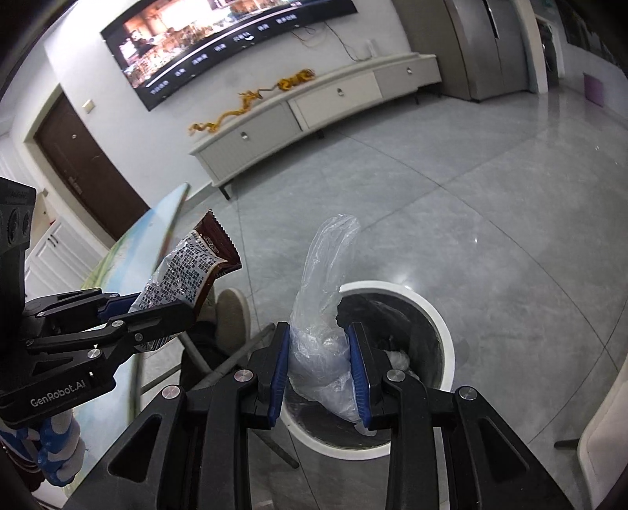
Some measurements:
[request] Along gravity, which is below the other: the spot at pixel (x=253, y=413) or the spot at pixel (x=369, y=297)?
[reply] the spot at pixel (x=369, y=297)
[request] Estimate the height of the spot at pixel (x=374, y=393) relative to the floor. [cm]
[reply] 47.3 cm
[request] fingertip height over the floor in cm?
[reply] 44.1 cm
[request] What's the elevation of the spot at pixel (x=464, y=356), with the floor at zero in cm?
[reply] 0.0 cm
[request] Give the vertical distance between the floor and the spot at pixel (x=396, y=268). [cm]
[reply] 0.0 cm
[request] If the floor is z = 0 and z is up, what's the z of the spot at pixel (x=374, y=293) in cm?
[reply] 25.5 cm
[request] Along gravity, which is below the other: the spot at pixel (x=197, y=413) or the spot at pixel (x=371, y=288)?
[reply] the spot at pixel (x=371, y=288)
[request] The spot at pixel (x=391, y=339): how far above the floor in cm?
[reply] 14.4 cm
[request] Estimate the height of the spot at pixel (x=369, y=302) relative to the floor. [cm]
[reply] 23.5 cm
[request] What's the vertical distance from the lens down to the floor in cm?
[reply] 55.6 cm
